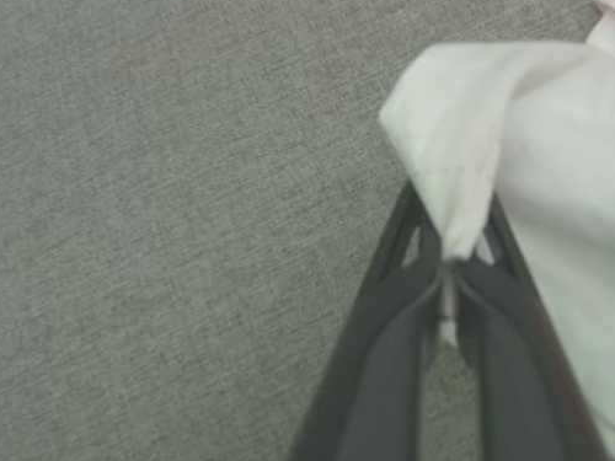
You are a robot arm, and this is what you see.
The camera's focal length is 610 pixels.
**Tell me the distance from the camera to the point at (42, 48). Report lengths in centimeters. Format: JSON**
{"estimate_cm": 18.6}

**which one is more distant the point at (100, 369) or the point at (358, 358)
Format: JSON**
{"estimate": "point at (100, 369)"}

**Where along the depth axis is the point at (332, 106), counting from the camera? Report lengths in centimeters. Format: JSON**
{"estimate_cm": 15.2}

**How far is the point at (452, 373) from me, looking through this camera? Report lengths in centimeters. Format: JSON**
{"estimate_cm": 13.3}

**Check whether the distance from the camera to the point at (1, 375) is below 20 cm. Format: JSON**
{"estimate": true}

**I'd like the distance from the camera to the point at (116, 451). Report lengths in centimeters. Format: JSON**
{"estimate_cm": 15.8}

